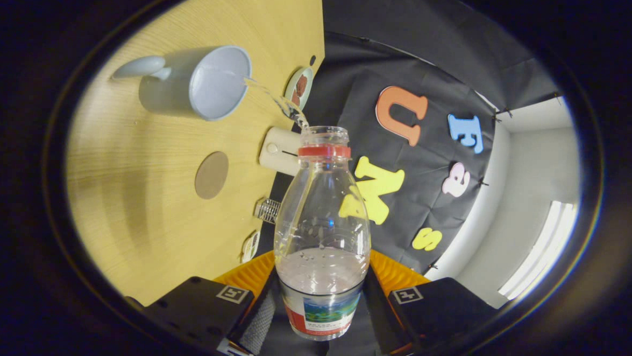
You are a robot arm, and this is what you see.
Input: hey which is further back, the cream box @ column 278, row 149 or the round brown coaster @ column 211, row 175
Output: The cream box.
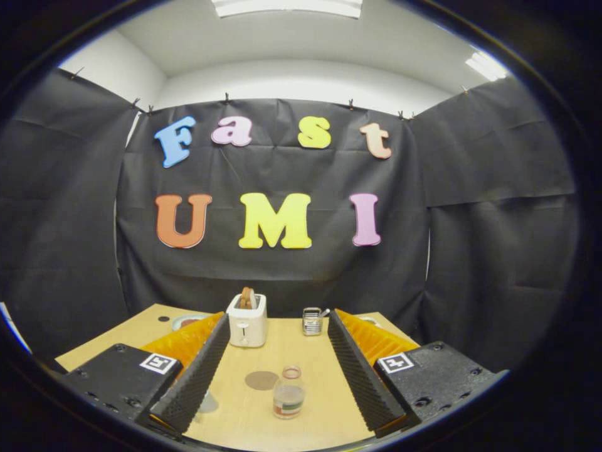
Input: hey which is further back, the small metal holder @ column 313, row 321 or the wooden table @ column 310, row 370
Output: The small metal holder.
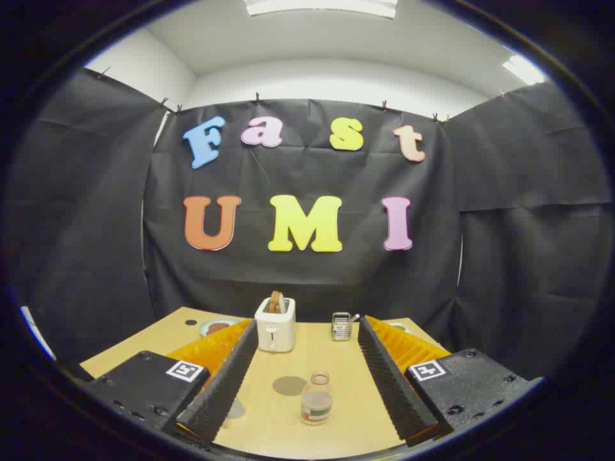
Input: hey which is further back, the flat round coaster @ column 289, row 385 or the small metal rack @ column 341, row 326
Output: The small metal rack.
